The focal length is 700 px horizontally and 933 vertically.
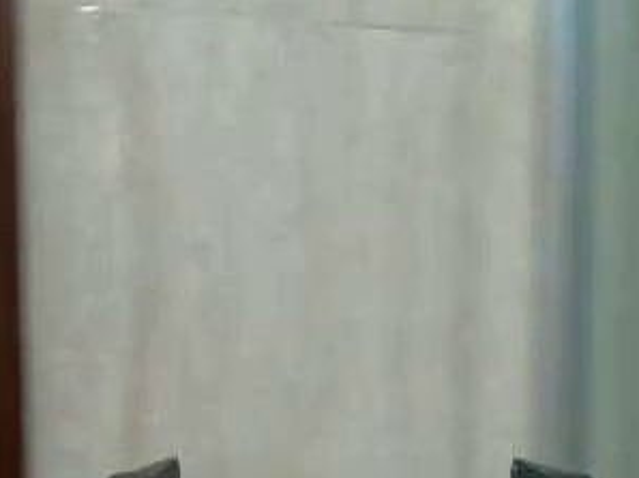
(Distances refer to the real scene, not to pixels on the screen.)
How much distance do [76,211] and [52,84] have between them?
86mm

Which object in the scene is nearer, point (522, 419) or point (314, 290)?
point (314, 290)

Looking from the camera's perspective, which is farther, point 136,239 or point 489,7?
point 489,7

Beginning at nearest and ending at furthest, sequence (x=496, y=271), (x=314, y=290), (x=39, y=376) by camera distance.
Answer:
(x=39, y=376) < (x=314, y=290) < (x=496, y=271)

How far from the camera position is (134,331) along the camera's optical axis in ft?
2.087

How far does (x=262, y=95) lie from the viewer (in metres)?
0.663

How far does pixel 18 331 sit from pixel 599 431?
0.600 m

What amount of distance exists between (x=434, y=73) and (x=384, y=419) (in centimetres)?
27.1

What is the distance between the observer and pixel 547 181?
2.477ft

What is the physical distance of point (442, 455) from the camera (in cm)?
74.1

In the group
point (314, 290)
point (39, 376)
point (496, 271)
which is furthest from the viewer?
point (496, 271)

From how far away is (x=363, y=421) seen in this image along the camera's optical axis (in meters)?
0.710

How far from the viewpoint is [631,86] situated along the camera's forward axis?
771 millimetres

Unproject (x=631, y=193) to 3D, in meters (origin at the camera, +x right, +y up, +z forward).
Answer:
(0.347, 0.038, 0.779)

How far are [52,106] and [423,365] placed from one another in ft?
1.343

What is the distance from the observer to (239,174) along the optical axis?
0.660 metres

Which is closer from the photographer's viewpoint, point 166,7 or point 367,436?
point 166,7

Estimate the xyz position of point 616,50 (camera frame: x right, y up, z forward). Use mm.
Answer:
(318, 152, 750)

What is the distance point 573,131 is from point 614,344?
18.3cm

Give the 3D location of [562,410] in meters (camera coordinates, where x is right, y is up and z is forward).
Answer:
(0.260, -0.138, 0.747)

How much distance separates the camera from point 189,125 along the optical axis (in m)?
0.644

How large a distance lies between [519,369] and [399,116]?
0.824ft

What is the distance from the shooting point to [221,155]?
2.146 ft
